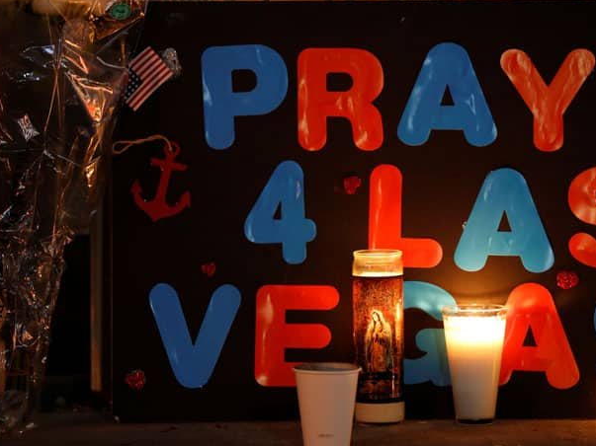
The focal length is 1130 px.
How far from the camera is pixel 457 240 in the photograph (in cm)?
352

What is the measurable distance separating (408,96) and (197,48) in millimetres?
680

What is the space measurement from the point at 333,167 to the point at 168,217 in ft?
1.77

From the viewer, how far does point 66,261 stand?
3855 mm

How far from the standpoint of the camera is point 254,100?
354 centimetres

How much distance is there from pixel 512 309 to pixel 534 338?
0.11m

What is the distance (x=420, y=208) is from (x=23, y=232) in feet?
3.96

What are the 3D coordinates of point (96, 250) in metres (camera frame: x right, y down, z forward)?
(-0.66, 0.09, 3.74)

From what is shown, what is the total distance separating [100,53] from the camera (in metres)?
3.44

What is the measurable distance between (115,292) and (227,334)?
1.23 feet

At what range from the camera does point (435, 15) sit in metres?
3.52

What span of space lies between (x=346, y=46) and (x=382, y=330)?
899 mm

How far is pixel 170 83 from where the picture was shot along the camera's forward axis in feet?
11.6

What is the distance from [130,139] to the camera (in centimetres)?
355

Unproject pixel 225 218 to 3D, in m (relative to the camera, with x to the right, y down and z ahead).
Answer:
(-0.22, -0.01, 3.54)

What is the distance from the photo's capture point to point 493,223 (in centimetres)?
350

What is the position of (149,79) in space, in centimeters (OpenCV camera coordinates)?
(-46, -45, 353)

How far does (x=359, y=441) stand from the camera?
3.21 metres
